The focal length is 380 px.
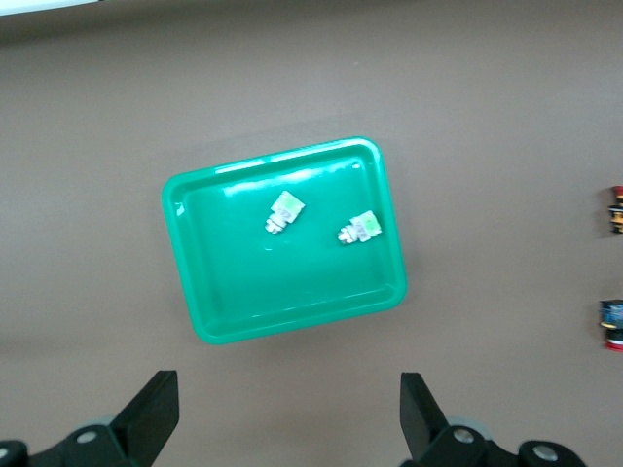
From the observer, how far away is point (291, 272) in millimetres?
598

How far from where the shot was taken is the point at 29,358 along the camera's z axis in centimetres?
60.5

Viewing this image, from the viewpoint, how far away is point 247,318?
0.601 m

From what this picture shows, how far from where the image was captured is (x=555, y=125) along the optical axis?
1.911 feet

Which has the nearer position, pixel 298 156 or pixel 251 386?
pixel 298 156

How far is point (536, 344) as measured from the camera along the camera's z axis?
0.613 meters

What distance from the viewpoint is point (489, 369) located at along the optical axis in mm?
616

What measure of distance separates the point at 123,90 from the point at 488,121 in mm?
562

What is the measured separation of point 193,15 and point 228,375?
56.1 centimetres

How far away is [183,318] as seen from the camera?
60.2 centimetres

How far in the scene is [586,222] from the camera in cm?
59.6

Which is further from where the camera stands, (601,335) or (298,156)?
(601,335)

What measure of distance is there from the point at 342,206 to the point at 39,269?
0.489m

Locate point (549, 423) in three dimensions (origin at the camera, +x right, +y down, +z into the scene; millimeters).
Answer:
(393, 312, 626)

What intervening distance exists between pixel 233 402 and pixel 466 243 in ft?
1.499

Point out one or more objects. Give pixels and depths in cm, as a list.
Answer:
- green tray [282,291]: 60.0 cm

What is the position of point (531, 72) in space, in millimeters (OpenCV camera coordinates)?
(333, -254, 575)

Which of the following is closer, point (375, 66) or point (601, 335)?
point (375, 66)
